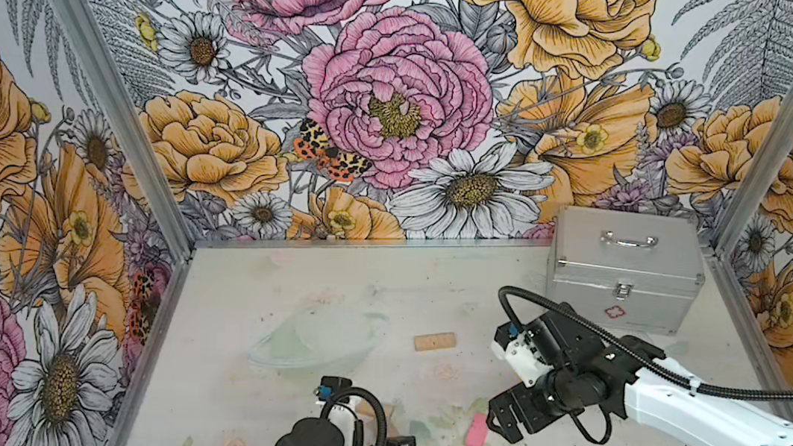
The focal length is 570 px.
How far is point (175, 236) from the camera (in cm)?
122.8
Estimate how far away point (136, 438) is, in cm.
94.6
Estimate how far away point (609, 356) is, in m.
0.619
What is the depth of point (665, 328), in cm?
108.0
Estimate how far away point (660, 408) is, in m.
0.562
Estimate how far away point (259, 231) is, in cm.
125.9
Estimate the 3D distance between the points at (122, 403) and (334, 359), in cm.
39.8
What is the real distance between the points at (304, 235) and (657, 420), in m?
0.899
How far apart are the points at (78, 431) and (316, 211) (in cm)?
59.5
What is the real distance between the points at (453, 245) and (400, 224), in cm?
12.7
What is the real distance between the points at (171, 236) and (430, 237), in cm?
56.4
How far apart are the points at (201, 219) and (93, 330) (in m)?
0.366
